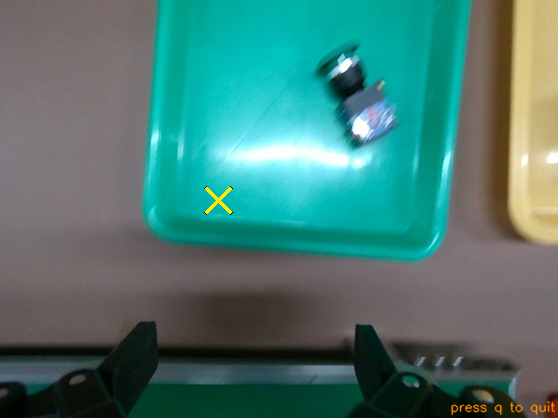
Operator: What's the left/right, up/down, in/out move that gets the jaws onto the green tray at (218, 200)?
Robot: Left: 0.043 m; up: 0.052 m; forward: 0.142 m
